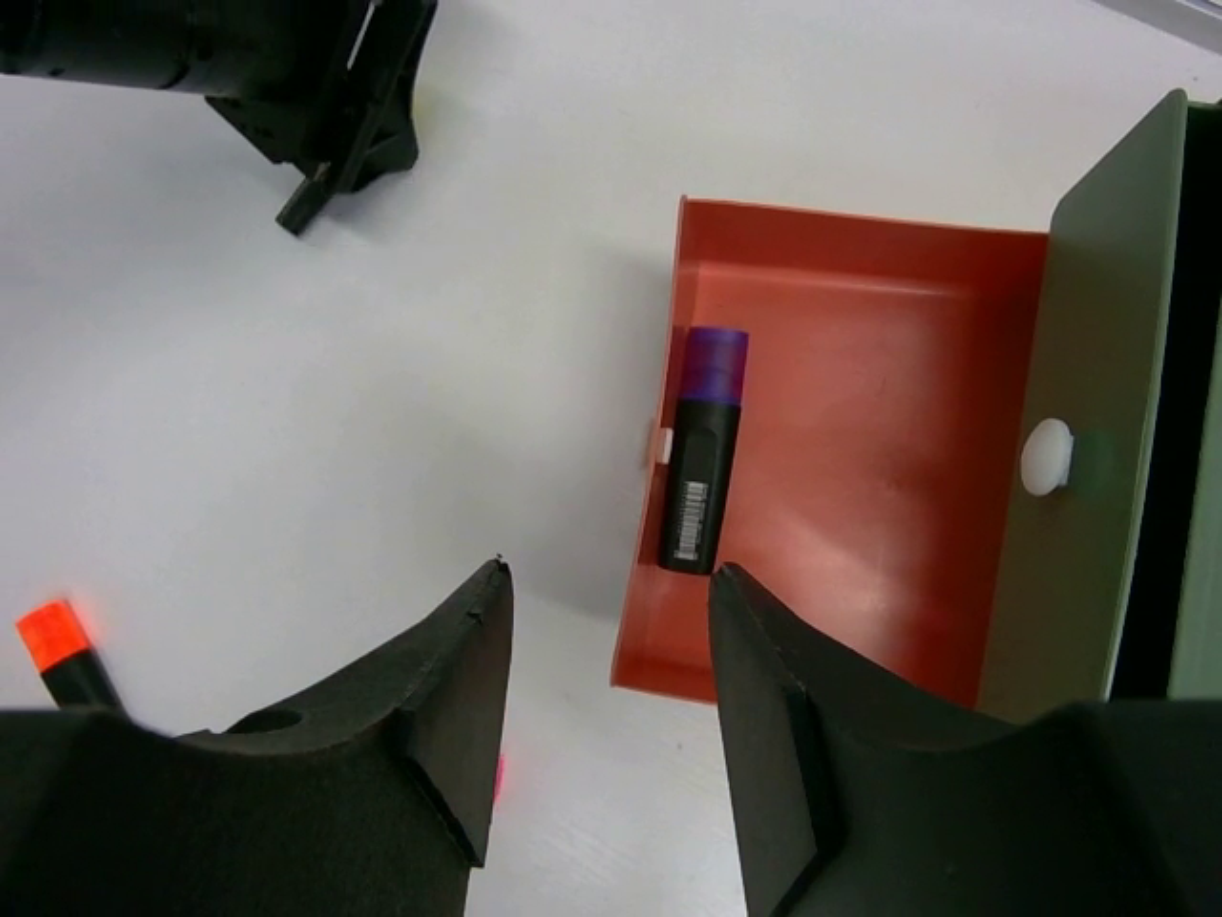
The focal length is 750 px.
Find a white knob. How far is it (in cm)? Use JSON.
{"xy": [1045, 463], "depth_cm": 20.3}
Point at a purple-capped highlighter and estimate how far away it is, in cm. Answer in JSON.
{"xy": [715, 358], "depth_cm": 31.9}
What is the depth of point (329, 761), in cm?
5.4
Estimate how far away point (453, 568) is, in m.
0.403
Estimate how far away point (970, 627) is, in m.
0.304
